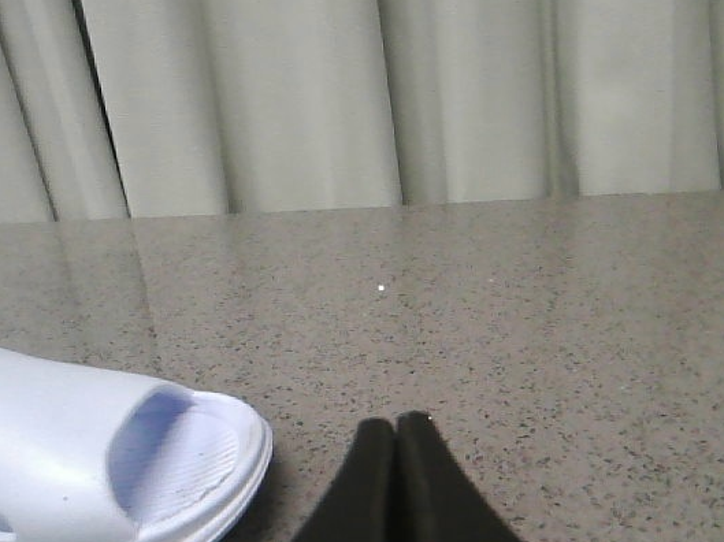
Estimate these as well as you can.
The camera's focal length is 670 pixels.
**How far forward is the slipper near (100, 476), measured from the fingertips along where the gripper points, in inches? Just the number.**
3.2

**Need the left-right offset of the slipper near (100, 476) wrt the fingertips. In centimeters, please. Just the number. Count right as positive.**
-9.2

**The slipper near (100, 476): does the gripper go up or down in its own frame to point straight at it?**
down

